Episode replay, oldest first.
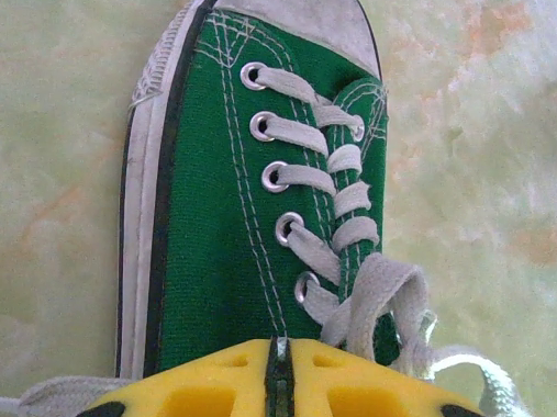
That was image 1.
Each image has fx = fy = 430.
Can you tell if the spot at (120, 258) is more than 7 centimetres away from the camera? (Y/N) Y
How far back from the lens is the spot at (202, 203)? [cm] 11.5 centimetres
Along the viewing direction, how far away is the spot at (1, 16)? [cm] 12.9 centimetres
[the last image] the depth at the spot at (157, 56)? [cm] 13.3 centimetres
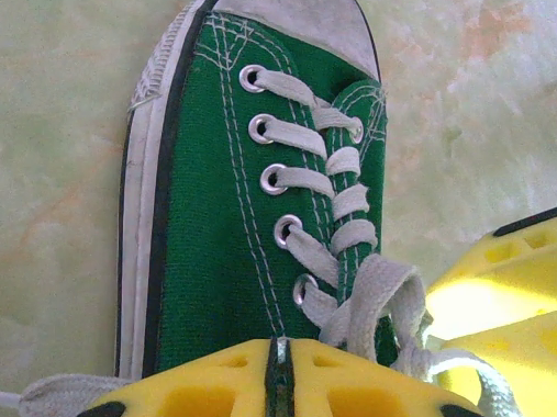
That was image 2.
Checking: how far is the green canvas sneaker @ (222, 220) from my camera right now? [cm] 11.7 centimetres
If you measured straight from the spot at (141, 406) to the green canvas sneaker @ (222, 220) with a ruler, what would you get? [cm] 5.9 centimetres
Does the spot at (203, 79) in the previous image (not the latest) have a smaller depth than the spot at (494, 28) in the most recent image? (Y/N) Y
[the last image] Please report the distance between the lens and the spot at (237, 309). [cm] 11.0 centimetres
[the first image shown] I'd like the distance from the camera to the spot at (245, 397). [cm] 6.7 centimetres
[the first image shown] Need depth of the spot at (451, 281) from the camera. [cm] 20.8 centimetres
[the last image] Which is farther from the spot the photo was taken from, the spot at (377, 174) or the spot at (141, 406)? the spot at (377, 174)
